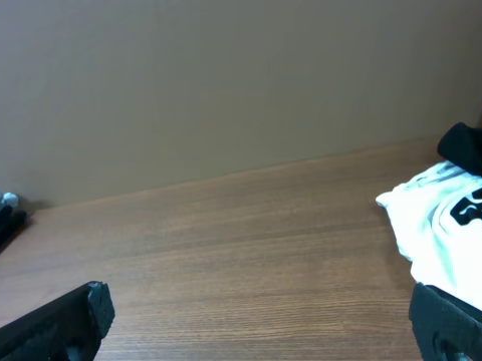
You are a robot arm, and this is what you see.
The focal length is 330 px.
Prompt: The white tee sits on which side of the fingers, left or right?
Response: right

